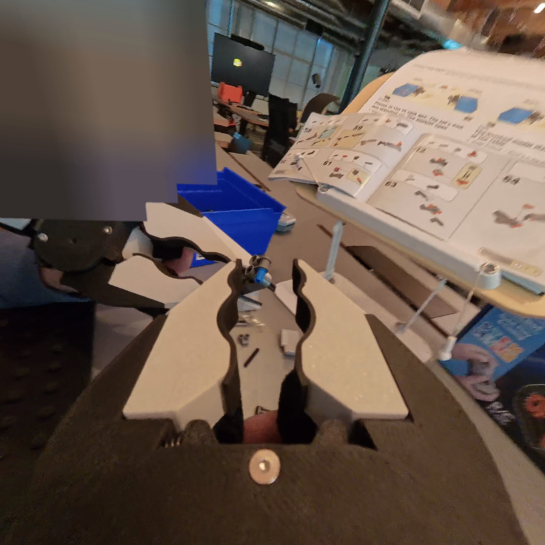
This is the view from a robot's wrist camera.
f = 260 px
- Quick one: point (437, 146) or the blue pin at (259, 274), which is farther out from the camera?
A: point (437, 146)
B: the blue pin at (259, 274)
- A
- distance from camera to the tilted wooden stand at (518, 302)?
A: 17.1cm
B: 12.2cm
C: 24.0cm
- C
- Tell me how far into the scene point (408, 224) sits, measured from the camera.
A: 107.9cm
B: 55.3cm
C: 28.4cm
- C
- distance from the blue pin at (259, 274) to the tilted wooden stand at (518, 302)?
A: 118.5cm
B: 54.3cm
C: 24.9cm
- C
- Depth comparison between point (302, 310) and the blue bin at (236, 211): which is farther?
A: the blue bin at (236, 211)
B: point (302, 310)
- A
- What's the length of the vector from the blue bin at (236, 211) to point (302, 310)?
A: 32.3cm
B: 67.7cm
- A
